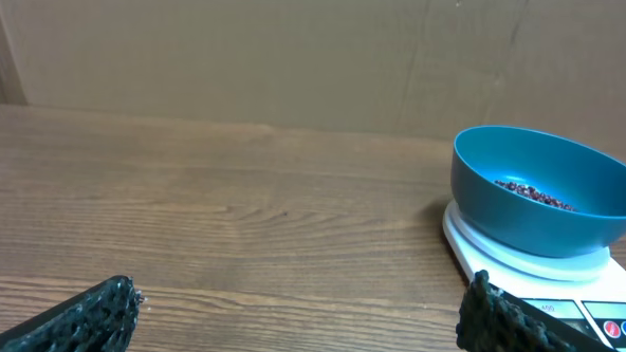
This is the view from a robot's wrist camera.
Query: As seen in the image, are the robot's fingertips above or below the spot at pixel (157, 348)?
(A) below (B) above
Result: B
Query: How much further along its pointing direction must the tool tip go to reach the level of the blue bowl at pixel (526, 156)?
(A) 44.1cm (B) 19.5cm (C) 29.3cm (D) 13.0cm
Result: C
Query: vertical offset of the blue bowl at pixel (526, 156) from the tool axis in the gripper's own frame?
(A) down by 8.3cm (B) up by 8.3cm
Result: A
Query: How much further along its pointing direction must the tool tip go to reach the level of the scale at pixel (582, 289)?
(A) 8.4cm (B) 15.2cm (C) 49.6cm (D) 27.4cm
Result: B
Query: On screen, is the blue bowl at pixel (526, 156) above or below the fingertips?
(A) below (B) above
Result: B
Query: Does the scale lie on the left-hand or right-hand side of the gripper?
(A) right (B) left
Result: A
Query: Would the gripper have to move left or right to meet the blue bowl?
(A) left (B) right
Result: B
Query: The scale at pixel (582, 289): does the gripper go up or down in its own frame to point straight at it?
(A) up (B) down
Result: B
